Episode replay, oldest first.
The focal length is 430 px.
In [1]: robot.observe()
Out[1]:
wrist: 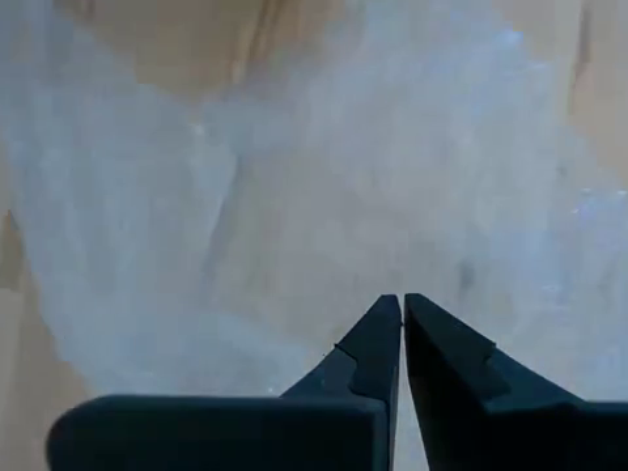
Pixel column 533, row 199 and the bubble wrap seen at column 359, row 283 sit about 9.4 cm from each other.
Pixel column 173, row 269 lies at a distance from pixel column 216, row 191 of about 4.2 cm.
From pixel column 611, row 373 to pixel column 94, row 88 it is 28.6 cm.
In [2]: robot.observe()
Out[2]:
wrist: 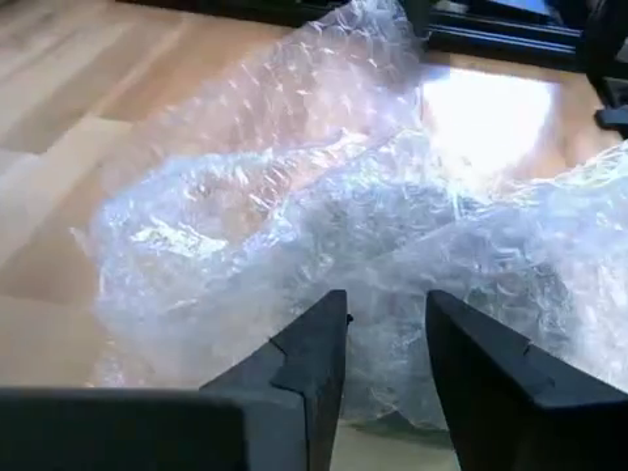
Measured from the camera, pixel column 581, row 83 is 43.6 cm away.
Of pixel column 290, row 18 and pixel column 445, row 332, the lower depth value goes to pixel column 445, row 332.
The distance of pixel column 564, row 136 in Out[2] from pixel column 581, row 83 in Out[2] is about 12.1 cm.
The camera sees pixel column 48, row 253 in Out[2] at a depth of 24.9 cm.
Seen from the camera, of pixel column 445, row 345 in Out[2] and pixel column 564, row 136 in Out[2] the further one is pixel column 564, row 136 in Out[2].
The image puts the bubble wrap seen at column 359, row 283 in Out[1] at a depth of 20.1 cm.
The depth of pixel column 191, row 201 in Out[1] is 20.9 cm.
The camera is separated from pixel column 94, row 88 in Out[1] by 21.5 cm.
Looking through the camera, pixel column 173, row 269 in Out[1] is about 20.8 cm away.
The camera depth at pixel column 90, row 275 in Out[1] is 21.0 cm.
